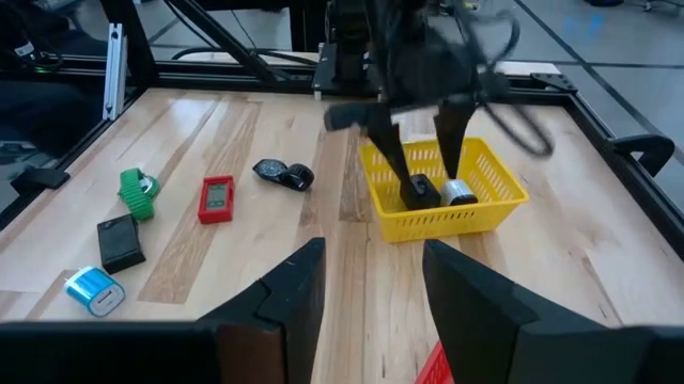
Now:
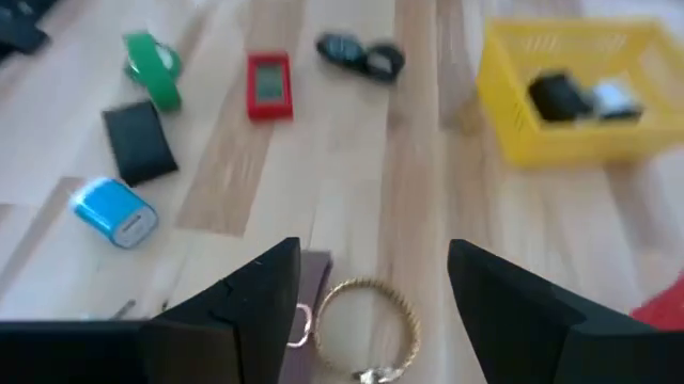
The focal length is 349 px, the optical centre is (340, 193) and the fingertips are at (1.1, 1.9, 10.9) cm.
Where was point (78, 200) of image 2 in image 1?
[70, 282]
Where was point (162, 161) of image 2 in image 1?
[134, 255]
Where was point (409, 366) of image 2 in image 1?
out of view
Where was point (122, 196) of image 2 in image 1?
[101, 278]
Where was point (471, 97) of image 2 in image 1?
[366, 196]
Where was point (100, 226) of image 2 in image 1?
[82, 299]
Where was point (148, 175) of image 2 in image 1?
[122, 266]
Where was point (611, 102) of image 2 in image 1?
[454, 192]
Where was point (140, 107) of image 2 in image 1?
[124, 219]
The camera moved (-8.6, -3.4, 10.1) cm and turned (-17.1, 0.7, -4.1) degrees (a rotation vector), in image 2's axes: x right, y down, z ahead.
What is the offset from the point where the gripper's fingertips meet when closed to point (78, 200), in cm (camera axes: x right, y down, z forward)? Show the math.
Match in image 1: (70, 282)
Lens distortion: small
Corrected for the turn = (70, 282) rotated by (17.1, -0.7, 4.1) degrees = (67, 157)
Shift in y = 157 - 200 = -43 px
Pixels from centre = 157 - 193 = -36 px
Depth = (focal length · move down - pixels from centre · move ahead) / shift = (349 · (-3.4) - (-36) · 10.1) / (-43) = (-1186.6 - (-363.6)) / (-43) = -823 / (-43) = 19.1 cm
Right of the camera ≈ -14.5 cm
Down from the camera ≈ 0.4 cm
Offset = (right, down, depth) - fingertips = (-14.5, 0.4, 19.1) - (1.1, 1.9, 10.9) = (-15.6, -1.5, 8.2) cm
Would closing now pinch that exact spot? no
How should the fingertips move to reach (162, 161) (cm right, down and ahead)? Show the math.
Match in image 1: (134, 255)
Lens distortion: small, but the parallax is too slight for a reliable depth
Depth by eye ≈ 23.4 cm
Right of the camera = (x - centre x) · depth / focal length = (162 - 340) · 23.4 / 349 = -11.9 cm
Down from the camera = (y - centre y) · depth / focal length = (161 - 193) · 23.4 / 349 = -2.1 cm
Offset = (right, down, depth) - fingertips = (-11.9, -2.1, 23.4) - (1.1, 1.9, 10.9) = (-13.0, -4.0, 12.5) cm
Would closing now pinch that exact spot? no
